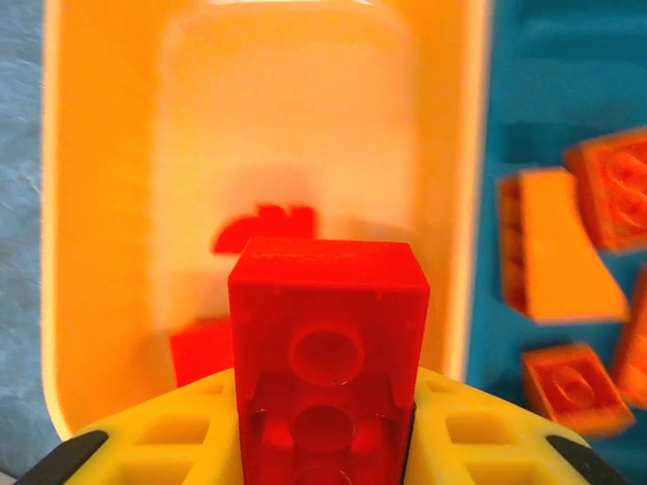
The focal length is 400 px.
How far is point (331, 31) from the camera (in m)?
0.202
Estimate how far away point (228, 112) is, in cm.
21.0
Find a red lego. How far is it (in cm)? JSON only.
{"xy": [329, 313], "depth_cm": 6.2}
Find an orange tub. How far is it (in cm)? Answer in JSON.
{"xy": [194, 111], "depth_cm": 21.2}
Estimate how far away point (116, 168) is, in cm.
18.7
